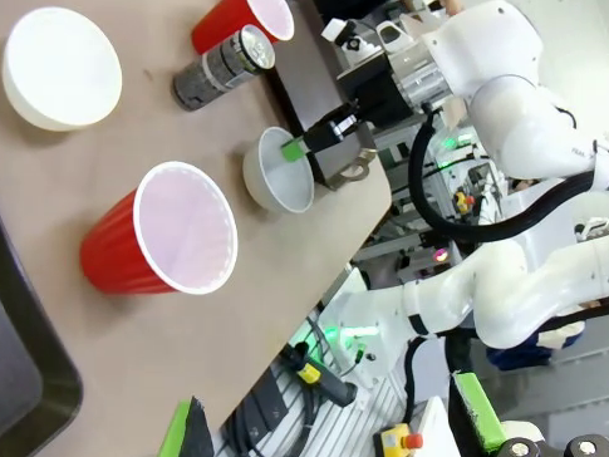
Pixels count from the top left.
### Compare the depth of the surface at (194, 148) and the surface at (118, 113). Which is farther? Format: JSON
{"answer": "surface at (194, 148)"}

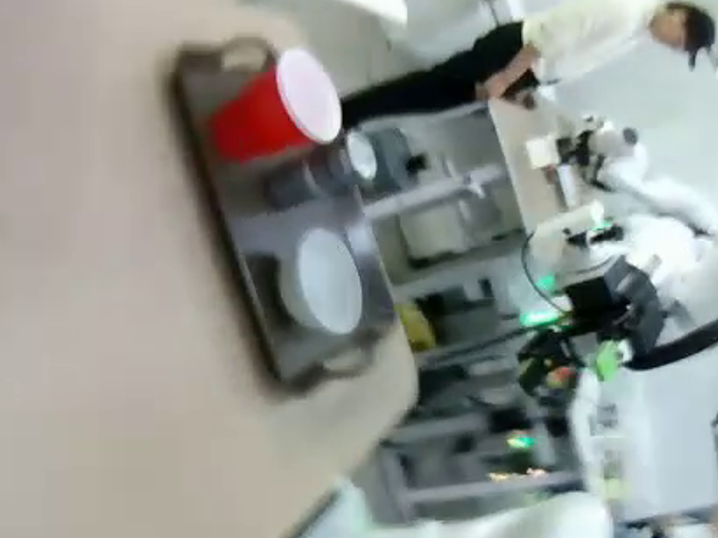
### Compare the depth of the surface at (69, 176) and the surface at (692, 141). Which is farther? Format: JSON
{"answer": "surface at (692, 141)"}

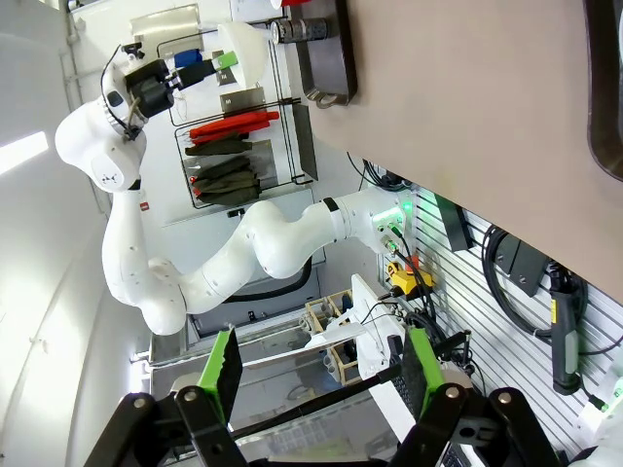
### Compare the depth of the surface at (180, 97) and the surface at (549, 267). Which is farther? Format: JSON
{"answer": "surface at (180, 97)"}

